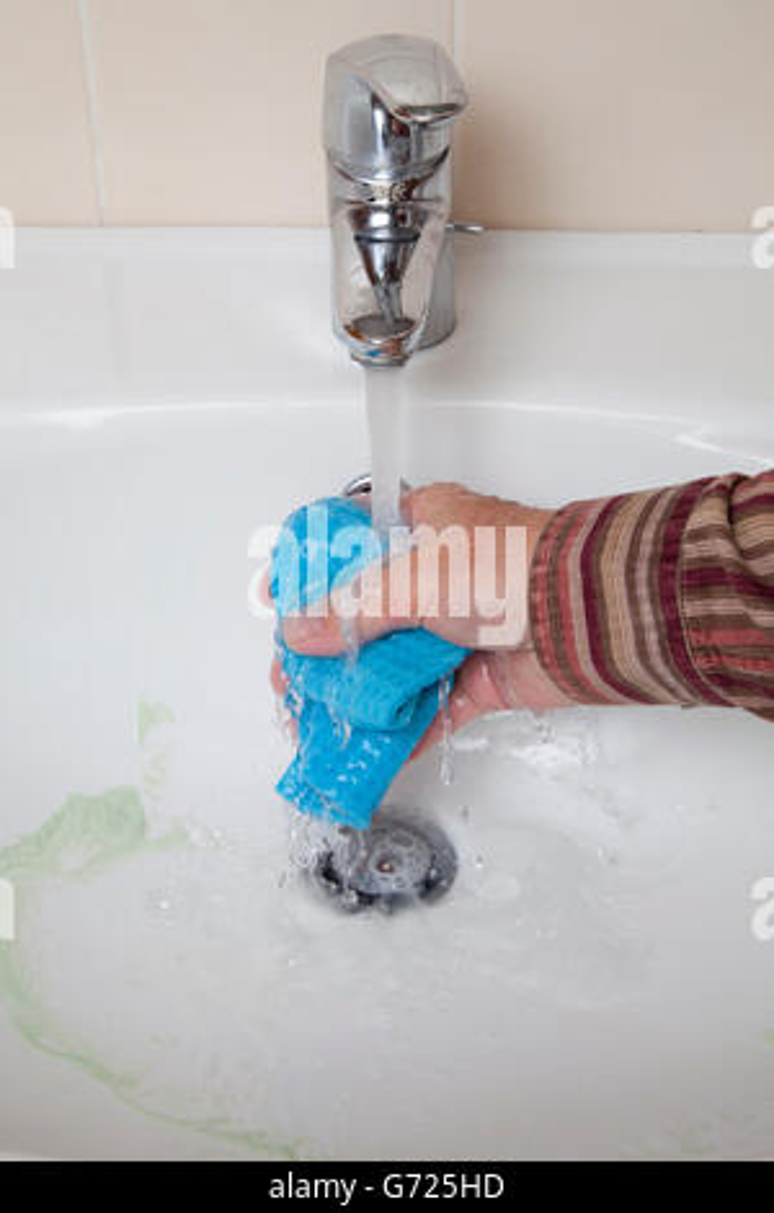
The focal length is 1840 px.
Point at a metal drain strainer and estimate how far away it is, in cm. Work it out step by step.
Location: (388, 865)
Opposite edges: (316, 876), (455, 855)
Size in the image = sqrt((455 - 316)**2 + (876 - 855)**2) = 141 px
True size ~ 6.6 cm
Depth = focal length * true size / size in the image = 1840 * 6.6 / 141 = 86.1 cm
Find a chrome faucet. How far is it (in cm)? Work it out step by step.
Location: (390, 194)
Opposite edges: (390, 34), (390, 365)
Size in the image = 365 - 34 = 331 px
True size ~ 13.0 cm
Depth = focal length * true size / size in the image = 1840 * 13.0 / 331 = 72.3 cm
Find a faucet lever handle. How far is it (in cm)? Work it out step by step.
Location: (390, 101)
Opposite edges: (326, 145), (450, 60)
Size in the image = sqrt((450 - 326)**2 + (145 - 60)**2) = 150 px
True size ~ 5.8 cm
Depth = focal length * true size / size in the image = 1840 * 5.8 / 150 = 71.1 cm
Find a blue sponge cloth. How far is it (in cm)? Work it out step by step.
Location: (347, 687)
Opposite edges: (331, 499), (367, 827)
Size in the image = sqrt((367 - 331)**2 + (827 - 499)**2) = 330 px
True size ~ 13.9 cm
Depth = focal length * true size / size in the image = 1840 * 13.9 / 330 = 77.5 cm
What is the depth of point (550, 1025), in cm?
77.6
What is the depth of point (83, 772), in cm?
84.8
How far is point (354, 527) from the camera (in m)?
0.776
